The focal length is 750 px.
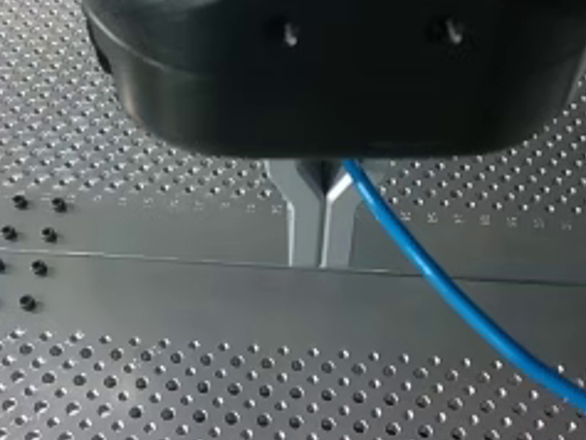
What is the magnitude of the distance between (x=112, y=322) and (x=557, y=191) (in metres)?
0.36

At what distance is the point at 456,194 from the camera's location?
598 mm

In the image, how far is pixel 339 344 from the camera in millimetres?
505

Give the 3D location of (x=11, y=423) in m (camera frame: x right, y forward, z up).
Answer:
(-0.174, 0.457, -0.126)

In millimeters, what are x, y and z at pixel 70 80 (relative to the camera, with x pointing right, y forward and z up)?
(-199, 664, 125)

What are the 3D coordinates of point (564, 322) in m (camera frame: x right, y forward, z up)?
(0.186, 0.525, -0.070)

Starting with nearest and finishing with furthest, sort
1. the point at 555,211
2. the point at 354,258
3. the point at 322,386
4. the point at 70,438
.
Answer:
the point at 70,438, the point at 322,386, the point at 354,258, the point at 555,211

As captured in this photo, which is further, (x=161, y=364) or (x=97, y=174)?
(x=97, y=174)

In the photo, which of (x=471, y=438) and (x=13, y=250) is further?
(x=13, y=250)

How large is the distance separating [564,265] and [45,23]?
0.51 meters

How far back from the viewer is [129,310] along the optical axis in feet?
1.69

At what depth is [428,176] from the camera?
60.8 centimetres

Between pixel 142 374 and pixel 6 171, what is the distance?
0.719 ft

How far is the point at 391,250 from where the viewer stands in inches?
21.97

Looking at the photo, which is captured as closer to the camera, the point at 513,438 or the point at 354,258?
the point at 513,438

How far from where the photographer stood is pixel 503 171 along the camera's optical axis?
0.61 metres

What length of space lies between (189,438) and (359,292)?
0.16m

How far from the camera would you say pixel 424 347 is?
0.51m

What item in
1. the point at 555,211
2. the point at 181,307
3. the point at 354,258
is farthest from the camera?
the point at 555,211

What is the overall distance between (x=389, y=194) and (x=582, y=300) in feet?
0.52

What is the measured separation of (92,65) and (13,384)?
320 mm

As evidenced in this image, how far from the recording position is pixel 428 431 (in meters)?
0.47

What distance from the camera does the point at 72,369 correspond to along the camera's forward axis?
0.48 m
